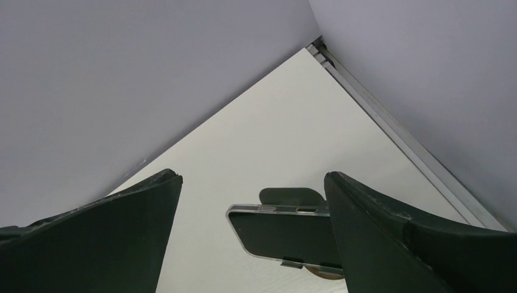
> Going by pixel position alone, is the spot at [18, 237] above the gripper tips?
no
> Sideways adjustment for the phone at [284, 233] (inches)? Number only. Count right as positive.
+1.2
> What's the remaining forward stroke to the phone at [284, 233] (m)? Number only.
0.018
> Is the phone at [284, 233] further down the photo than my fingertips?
yes
